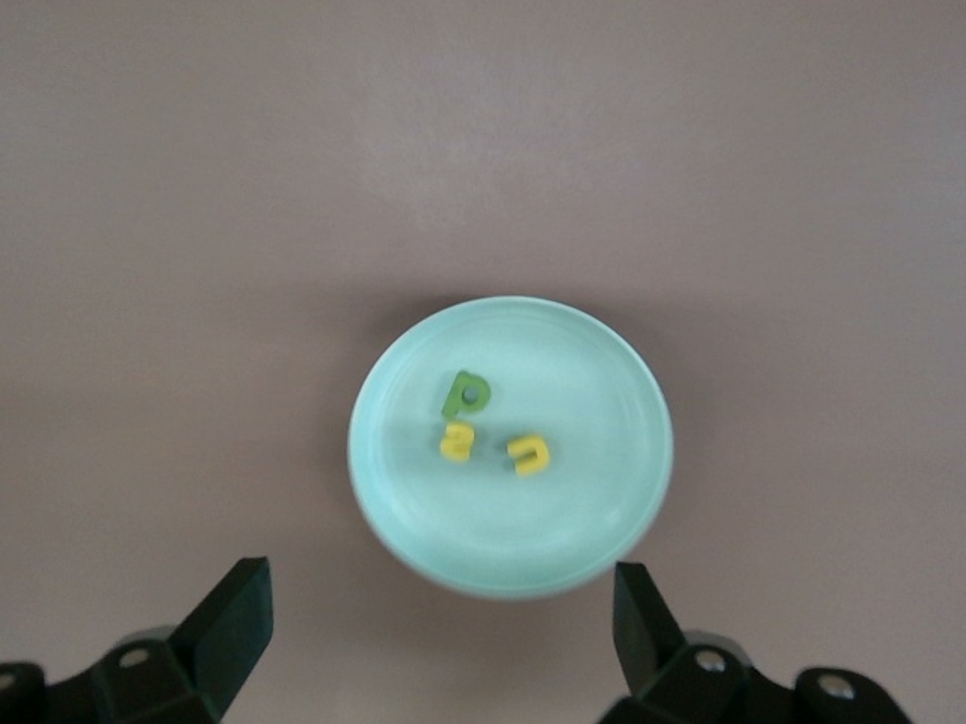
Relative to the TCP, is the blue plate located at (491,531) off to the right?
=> yes
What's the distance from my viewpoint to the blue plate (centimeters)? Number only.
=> 38.8
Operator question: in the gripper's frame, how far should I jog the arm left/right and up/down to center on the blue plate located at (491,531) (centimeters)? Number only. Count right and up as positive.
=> (1.6, -7.7)
